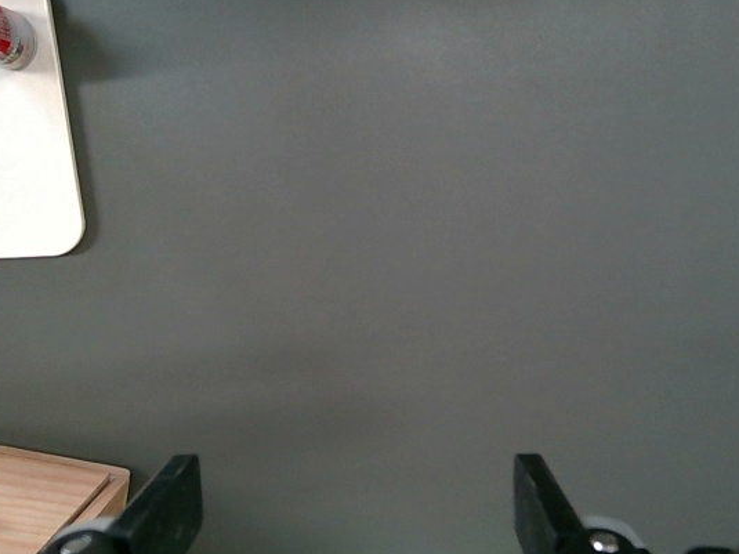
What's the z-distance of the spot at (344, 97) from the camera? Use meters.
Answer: 0.510
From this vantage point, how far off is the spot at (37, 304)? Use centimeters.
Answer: 54.7
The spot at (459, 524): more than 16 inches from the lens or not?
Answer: Yes
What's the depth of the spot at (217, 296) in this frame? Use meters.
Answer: 0.546
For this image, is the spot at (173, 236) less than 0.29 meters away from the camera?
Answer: No
